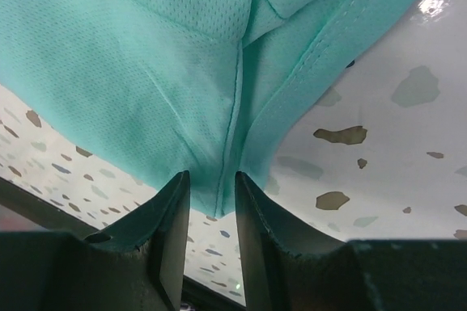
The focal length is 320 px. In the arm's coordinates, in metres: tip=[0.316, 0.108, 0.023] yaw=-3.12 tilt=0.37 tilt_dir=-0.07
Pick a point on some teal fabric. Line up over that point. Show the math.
Teal fabric: pixel (172, 56)
Going straight down, the gripper lands at: (211, 177)
Offset right in the picture ≈ -0.014 m
Offset up in the picture ≈ 0.062 m
Picture right, in the arm's axes = (cos(yaw), sin(yaw)) = (cos(-3.12), sin(-3.12)) = (-1.000, -0.022)
Picture up, in the arm's axes = (-sin(yaw), cos(yaw)) = (0.022, -1.000)
Move = offset right * picture right + offset up * picture up = -0.014 * (-1.000, -0.022) + 0.062 * (0.022, -1.000) = (0.015, -0.062) m
Target = tip + move = (0.316, 0.108) + (0.015, -0.062) = (0.331, 0.046) m
Length of the move = sqrt(0.015^2 + (-0.062)^2) = 0.064 m
Lined up before moving (within 0.02 m)? 0.064 >= 0.02, so no
